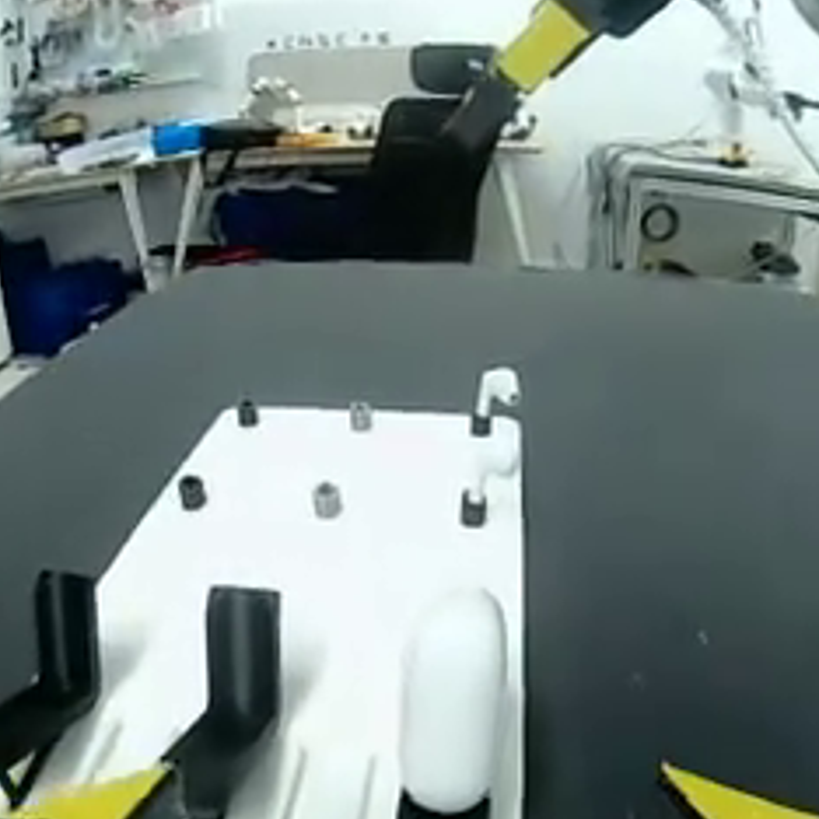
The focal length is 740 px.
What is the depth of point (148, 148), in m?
2.511
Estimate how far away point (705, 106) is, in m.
2.511
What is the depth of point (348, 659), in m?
0.233
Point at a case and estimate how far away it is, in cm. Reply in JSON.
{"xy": [453, 698], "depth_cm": 15.7}
